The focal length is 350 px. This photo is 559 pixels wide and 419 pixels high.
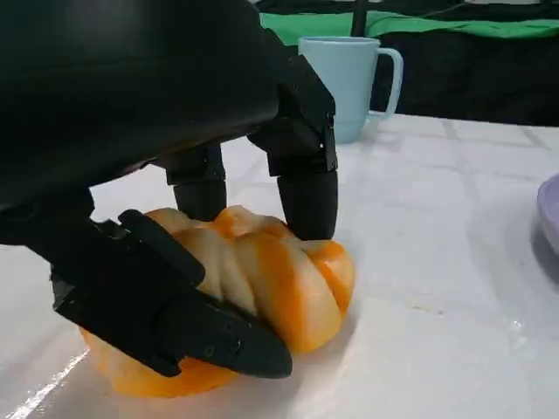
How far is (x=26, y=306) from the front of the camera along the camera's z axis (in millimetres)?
161

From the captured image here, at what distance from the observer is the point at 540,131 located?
417 mm

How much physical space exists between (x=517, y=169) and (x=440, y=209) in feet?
0.41

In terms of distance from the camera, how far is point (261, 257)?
0.11m

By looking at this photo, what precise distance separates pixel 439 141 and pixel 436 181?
109mm

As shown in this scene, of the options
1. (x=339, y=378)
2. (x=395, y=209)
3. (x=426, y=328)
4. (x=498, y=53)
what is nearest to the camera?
(x=339, y=378)

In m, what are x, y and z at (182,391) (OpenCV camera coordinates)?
(-0.033, 0.058, 0.109)

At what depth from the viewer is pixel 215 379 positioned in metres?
0.11

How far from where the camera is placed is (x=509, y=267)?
0.19 m

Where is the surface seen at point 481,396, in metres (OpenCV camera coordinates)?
(0.073, 0.069, 0.126)

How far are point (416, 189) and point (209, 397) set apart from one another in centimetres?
21.7

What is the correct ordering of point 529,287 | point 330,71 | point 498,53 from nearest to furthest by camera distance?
1. point 529,287
2. point 330,71
3. point 498,53

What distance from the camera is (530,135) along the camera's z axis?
402mm

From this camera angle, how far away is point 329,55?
1.010ft

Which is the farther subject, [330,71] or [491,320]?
[330,71]

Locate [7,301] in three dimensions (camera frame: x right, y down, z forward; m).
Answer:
(-0.133, 0.044, 0.164)

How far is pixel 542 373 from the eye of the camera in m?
0.14

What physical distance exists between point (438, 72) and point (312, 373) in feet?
2.05

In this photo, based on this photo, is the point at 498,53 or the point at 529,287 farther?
the point at 498,53

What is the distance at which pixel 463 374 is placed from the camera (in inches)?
5.28

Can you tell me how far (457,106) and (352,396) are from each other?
628 mm

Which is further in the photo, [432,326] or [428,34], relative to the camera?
[428,34]

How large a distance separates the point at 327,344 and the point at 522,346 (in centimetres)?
8.3
